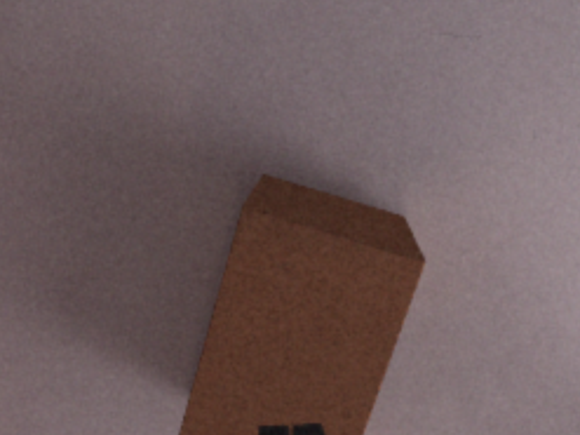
The box at column 294, row 337 and the point at column 273, row 191: distance?
about 0.071 metres
Could you estimate how much farther the point at column 66, row 170 is from the camera than the box at column 294, row 337?
about 0.065 metres
Report the depth value at the point at column 273, row 191.
about 0.277 metres
I'm wondering how far the point at column 66, row 170 is from the point at column 569, row 116.
about 0.280 metres
